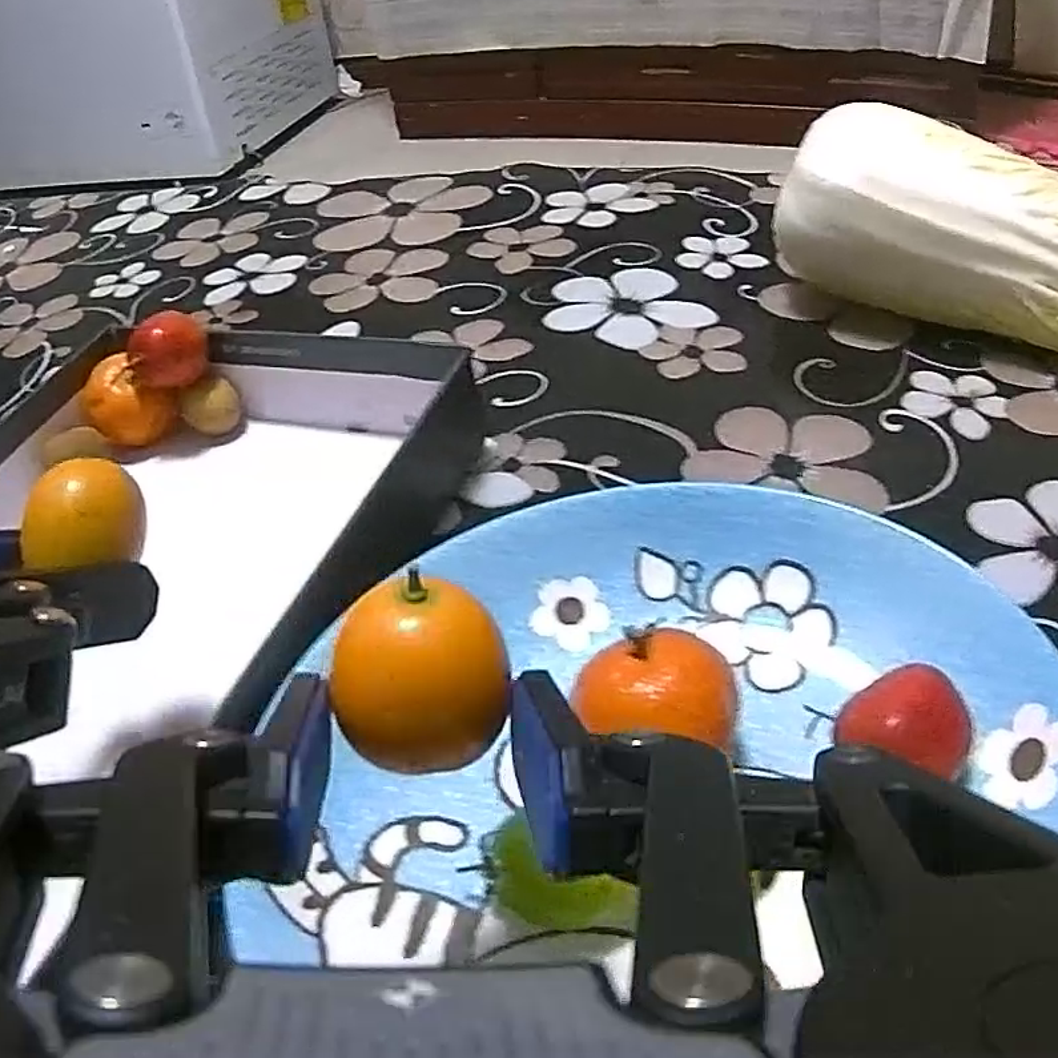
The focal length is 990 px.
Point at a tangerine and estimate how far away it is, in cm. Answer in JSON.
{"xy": [654, 690], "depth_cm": 21.9}
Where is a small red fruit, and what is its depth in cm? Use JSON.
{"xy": [904, 719], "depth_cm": 20.1}
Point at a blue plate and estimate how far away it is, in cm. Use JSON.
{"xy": [1050, 690], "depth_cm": 19.9}
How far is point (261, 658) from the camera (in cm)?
24.4
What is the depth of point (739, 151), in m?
1.692
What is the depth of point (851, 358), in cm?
37.4
